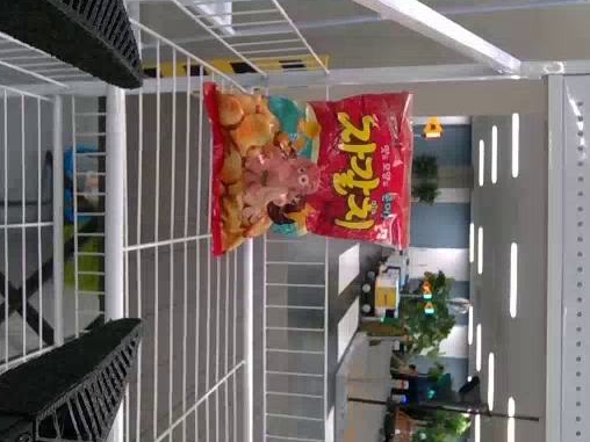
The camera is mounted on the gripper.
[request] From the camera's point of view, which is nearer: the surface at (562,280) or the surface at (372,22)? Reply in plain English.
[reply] That would be the surface at (562,280).
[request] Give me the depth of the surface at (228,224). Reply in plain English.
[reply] Maybe 47.3 centimeters.
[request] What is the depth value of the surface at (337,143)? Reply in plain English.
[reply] Roughly 46.0 centimeters from the viewpoint.
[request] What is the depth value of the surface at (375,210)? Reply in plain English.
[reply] Roughly 48.1 centimeters.
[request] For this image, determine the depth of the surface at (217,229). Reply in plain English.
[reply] Somewhere near 47.2 centimeters.
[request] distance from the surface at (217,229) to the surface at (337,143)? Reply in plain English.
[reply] About 15.0 centimeters, straight-line.
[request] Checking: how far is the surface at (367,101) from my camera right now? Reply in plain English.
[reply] The camera is 48.5 centimeters from the surface at (367,101).
